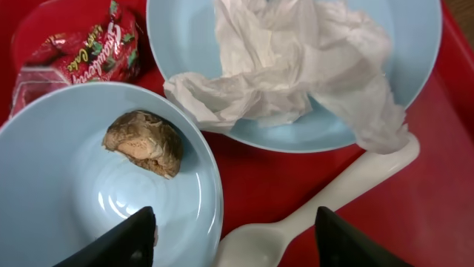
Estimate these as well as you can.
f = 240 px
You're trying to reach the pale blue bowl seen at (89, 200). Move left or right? left
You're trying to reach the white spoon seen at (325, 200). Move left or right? right
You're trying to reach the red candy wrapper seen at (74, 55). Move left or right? left
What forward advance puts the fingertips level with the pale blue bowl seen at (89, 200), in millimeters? 42
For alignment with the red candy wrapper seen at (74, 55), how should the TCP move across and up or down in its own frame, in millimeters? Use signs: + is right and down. -107, -50
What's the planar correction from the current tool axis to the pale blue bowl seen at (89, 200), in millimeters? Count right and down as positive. -89, 28
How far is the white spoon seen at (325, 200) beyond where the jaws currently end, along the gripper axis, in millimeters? 45
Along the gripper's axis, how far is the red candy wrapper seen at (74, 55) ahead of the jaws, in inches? 3.7
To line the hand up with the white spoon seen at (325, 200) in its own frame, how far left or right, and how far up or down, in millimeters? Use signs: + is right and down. 56, 30
